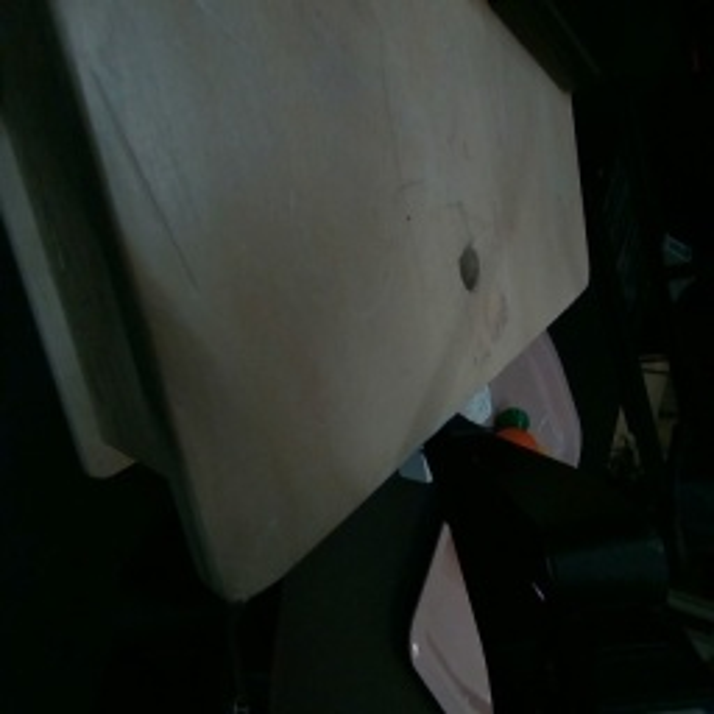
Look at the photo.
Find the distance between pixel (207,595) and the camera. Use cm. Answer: 6.9
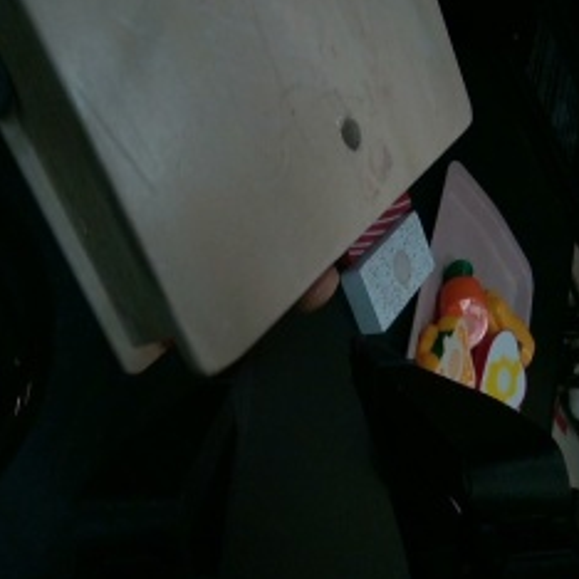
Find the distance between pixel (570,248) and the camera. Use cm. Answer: 46.8
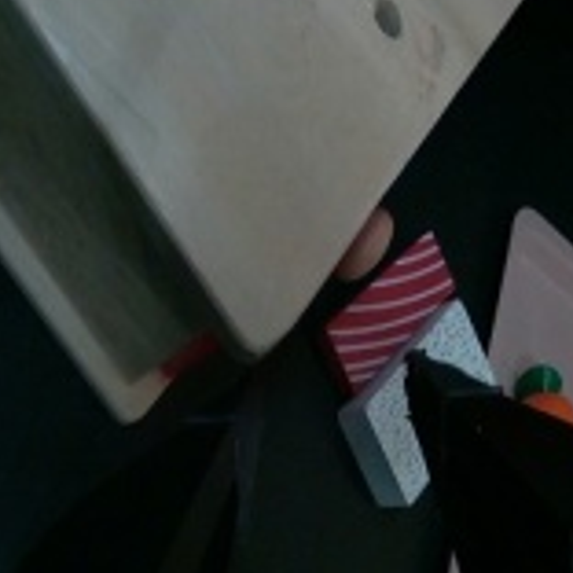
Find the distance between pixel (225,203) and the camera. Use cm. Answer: 10.9
